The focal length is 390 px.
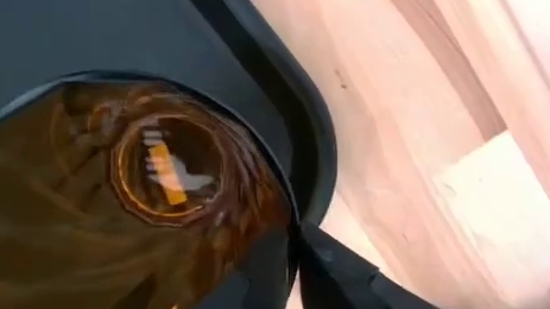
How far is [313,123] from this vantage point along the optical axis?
0.663 ft

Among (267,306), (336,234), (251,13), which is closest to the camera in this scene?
(267,306)

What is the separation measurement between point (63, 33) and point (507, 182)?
0.248 meters

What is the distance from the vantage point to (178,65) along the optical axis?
20.0cm

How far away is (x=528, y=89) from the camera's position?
0.202 meters

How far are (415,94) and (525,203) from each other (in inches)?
3.41

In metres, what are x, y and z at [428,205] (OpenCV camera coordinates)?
(0.084, 0.028, 0.214)

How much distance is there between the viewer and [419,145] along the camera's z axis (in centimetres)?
20.8

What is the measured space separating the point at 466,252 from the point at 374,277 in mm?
174

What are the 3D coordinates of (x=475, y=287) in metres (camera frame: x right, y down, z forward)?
(0.115, 0.076, 0.221)

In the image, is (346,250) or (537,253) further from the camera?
(537,253)

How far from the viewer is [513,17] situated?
0.645ft

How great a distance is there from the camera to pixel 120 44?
199 mm

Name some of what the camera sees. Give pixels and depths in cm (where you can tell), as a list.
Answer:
- cup [107, 216]
- desk [475, 109]: 20.4 cm

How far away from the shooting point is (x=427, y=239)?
21.7 centimetres

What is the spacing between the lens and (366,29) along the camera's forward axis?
199 mm

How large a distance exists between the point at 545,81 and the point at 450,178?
0.066 meters

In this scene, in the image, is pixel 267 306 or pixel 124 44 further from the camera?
pixel 124 44
